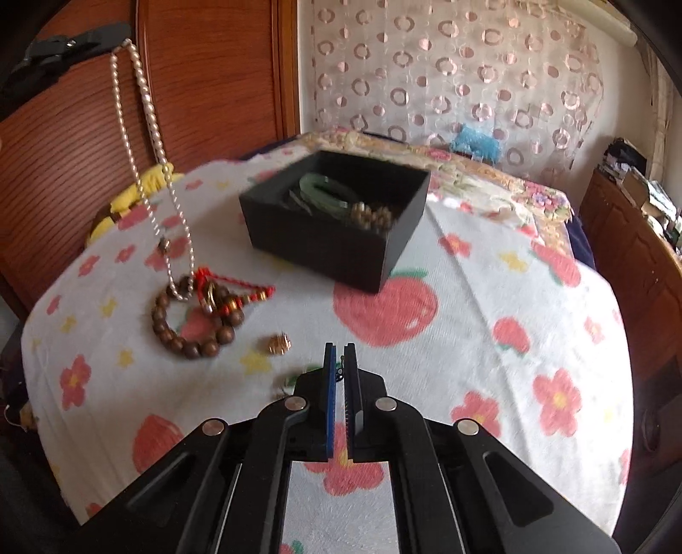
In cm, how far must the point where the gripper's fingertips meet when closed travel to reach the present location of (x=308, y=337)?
4.9

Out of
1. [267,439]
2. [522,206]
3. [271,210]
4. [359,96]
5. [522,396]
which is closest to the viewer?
[267,439]

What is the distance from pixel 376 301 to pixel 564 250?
0.944 metres

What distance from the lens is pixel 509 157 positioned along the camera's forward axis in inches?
57.66

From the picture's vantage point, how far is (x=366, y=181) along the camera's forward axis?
26.2 cm

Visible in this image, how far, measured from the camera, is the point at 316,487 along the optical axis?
0.356 ft

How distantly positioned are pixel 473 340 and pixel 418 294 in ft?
0.182

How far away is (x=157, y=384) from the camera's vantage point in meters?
0.143

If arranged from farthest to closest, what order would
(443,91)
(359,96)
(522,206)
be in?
(359,96) → (443,91) → (522,206)

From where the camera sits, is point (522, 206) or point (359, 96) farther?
point (359, 96)

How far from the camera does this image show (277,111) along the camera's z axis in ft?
3.662

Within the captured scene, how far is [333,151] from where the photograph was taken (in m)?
0.259

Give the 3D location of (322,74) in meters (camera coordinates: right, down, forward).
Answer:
(-0.139, -1.758, 1.640)

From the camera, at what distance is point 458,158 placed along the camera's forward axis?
3.709 ft

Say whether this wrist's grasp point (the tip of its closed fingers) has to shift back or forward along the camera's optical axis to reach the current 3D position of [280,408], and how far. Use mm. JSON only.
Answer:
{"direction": "back", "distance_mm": 54}

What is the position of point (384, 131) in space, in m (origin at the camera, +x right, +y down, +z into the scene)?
(0.358, -1.250, 1.829)

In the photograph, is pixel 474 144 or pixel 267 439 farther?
pixel 474 144

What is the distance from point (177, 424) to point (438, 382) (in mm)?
168

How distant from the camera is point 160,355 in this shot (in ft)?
0.520

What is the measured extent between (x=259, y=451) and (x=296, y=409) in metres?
0.021

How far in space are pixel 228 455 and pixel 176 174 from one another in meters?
0.758

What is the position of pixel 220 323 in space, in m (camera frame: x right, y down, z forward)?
(-0.088, 0.027, 0.179)

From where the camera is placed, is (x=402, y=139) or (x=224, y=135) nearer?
(x=224, y=135)

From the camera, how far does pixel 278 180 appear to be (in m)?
0.229

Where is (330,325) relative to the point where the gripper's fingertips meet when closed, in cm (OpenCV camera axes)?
(-0.7, -1.0, 5.0)

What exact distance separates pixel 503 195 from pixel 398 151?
563mm

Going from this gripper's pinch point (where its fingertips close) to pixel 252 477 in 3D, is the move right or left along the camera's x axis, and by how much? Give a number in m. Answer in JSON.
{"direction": "left", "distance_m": 0.022}
